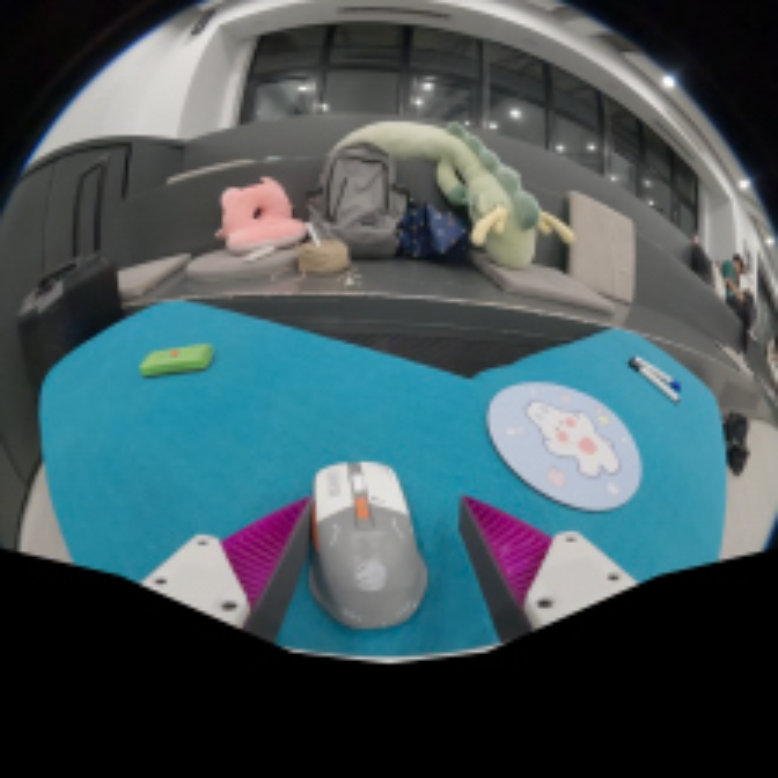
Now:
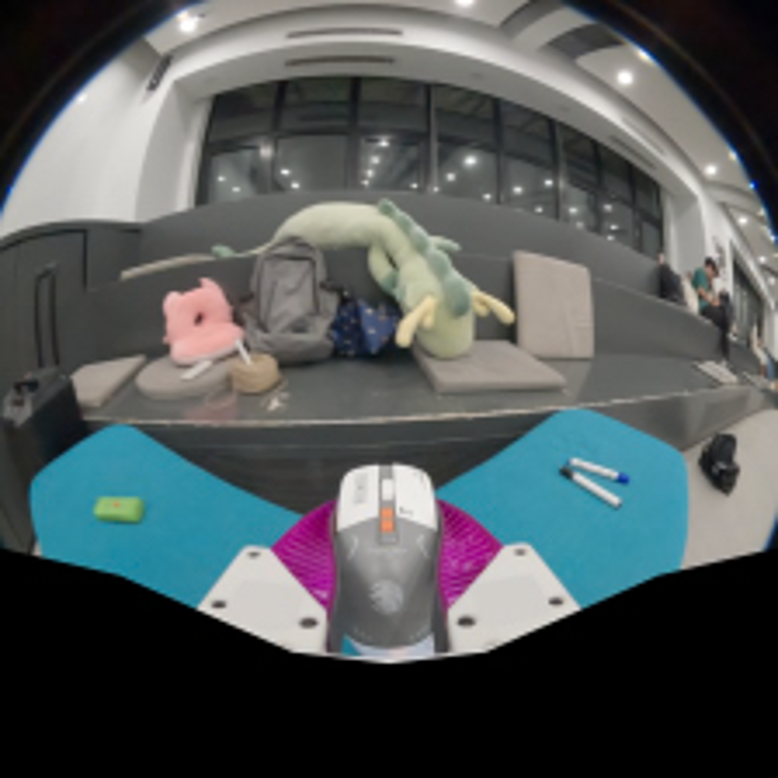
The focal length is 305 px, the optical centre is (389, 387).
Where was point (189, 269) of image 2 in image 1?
[248, 169]
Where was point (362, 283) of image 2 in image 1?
[428, 193]
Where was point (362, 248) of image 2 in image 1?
[432, 161]
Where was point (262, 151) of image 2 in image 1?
[310, 81]
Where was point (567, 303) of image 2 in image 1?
[614, 247]
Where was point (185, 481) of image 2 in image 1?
[264, 332]
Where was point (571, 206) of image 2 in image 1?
[613, 174]
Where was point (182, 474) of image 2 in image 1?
[258, 327]
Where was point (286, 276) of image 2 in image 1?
[357, 175]
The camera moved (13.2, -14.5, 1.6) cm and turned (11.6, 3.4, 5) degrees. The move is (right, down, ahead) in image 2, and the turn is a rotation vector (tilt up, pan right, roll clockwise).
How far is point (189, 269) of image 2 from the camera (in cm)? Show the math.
In image 1: (248, 169)
Lens distortion: too large to triangulate
Estimated depth ≈ 97.4 cm
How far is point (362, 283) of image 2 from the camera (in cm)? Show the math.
In image 1: (428, 193)
Lens distortion: too large to triangulate
Estimated depth ≈ 111.2 cm
